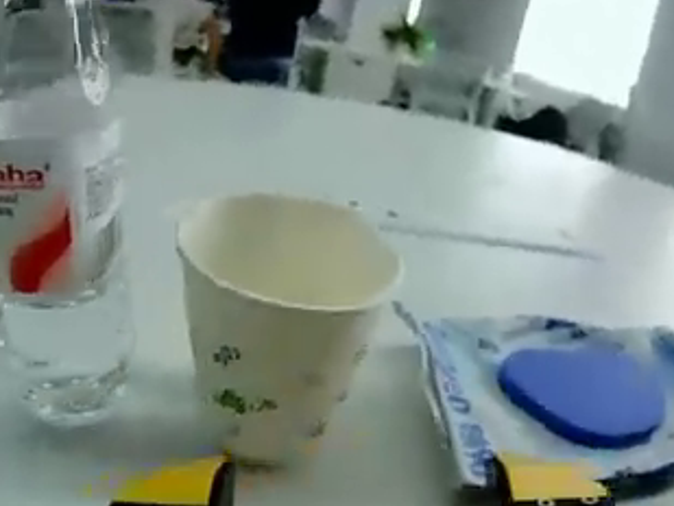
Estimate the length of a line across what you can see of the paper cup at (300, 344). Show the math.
True span ≈ 8.5 cm
Edges: (281, 196), (313, 436)
Span in the image = sqrt((313 - 281)^2 + (436 - 196)^2) = 242 px
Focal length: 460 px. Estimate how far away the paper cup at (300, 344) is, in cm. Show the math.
Distance = focal length * true span / span in the image = 460 * 8.5 / 242 = 16.2 cm
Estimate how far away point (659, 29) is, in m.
2.238
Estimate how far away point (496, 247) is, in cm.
38.3
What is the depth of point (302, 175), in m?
0.437
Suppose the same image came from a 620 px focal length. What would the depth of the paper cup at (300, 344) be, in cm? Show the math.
Distance = focal length * true span / span in the image = 620 * 8.5 / 242 = 21.8 cm
